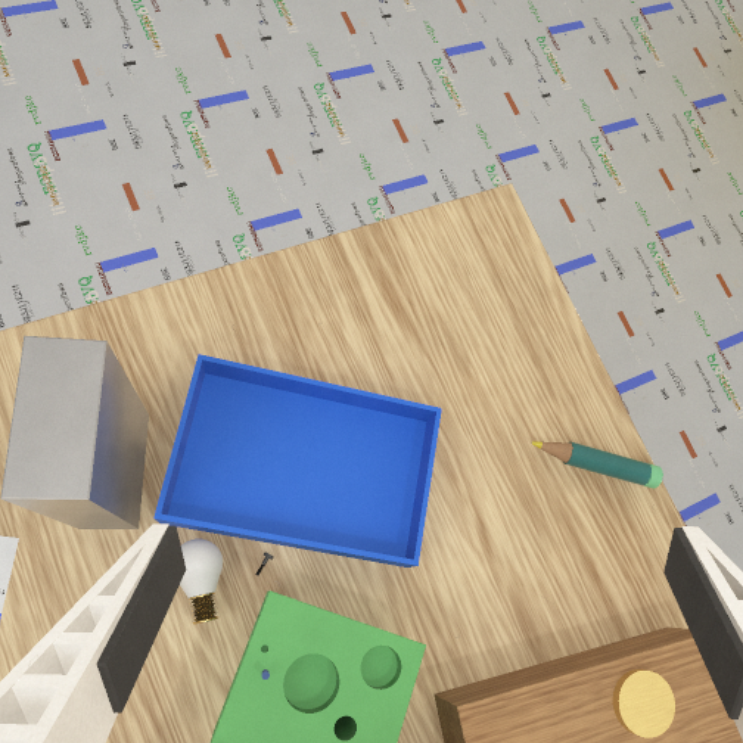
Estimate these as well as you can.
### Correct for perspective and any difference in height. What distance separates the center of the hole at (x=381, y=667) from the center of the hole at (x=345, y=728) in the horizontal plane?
about 39 mm

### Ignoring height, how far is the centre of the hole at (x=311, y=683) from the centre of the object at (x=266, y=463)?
about 138 mm

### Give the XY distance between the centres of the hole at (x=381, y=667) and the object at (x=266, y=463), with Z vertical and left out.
about 139 mm

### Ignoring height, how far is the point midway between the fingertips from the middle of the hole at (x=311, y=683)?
about 59 mm

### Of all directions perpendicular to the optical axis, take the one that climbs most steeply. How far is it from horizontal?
about 21°

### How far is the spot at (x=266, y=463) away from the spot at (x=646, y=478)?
about 294 mm

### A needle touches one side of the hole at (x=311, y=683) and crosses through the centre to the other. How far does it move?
about 33 mm

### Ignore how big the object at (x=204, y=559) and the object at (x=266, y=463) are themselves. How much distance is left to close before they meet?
about 6 mm

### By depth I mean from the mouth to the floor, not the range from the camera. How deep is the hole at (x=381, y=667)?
about 13 mm

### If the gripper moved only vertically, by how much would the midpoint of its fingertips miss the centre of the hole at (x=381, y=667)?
about 67 mm

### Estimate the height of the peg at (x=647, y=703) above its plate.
about 8 mm

